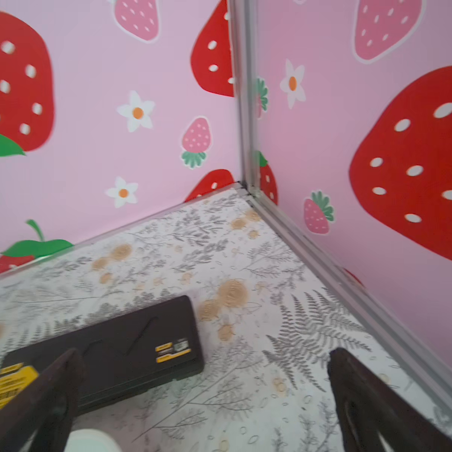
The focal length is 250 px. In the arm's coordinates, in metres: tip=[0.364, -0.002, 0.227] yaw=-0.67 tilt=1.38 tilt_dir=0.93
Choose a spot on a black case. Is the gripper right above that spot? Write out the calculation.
Black case: at (139, 350)
Going straight down, the gripper lands: below the picture
Offset right in the picture ≈ -0.109 m
Offset up in the picture ≈ 0.105 m
Picture right, in the arm's axes = (cos(yaw), sin(yaw)) = (cos(-0.67), sin(-0.67)) = (0.784, -0.621)
Picture up, in the arm's axes = (-sin(yaw), cos(yaw)) = (0.621, 0.784)
Move = offset right × picture right + offset up × picture up = -0.109 × (0.784, -0.621) + 0.105 × (0.621, 0.784) = (-0.020, 0.150) m
New position = tip + move = (0.364, -0.002) + (-0.020, 0.150) = (0.344, 0.148) m
Length of the move = √((-0.020)² + 0.150²) = 0.151 m
Lined up (within 0.02 m)? 0.151 ≥ 0.02, so no
